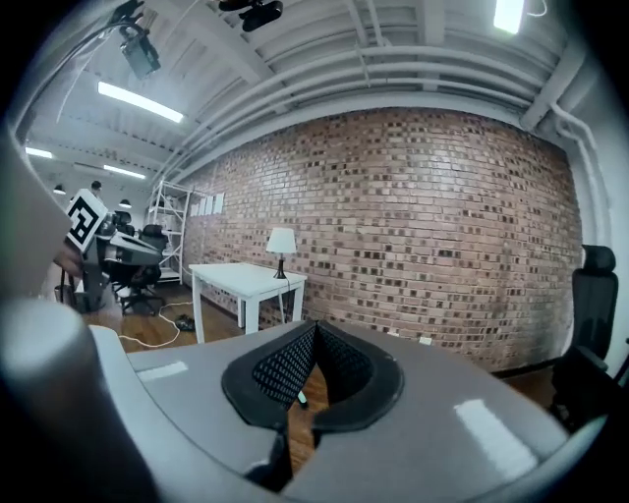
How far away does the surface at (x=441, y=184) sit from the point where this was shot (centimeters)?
About 85.1 cm from the camera.
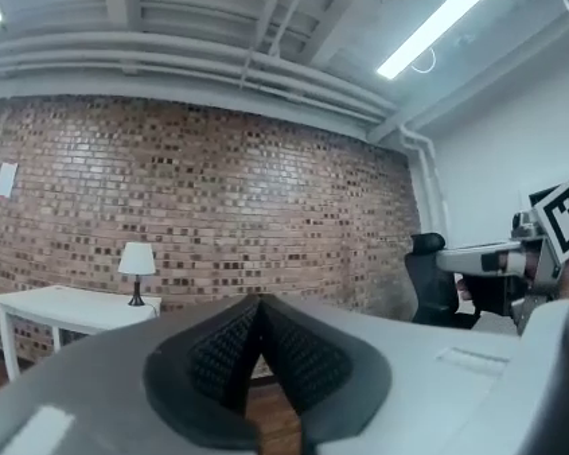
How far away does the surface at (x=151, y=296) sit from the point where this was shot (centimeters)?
About 121.9 cm from the camera.
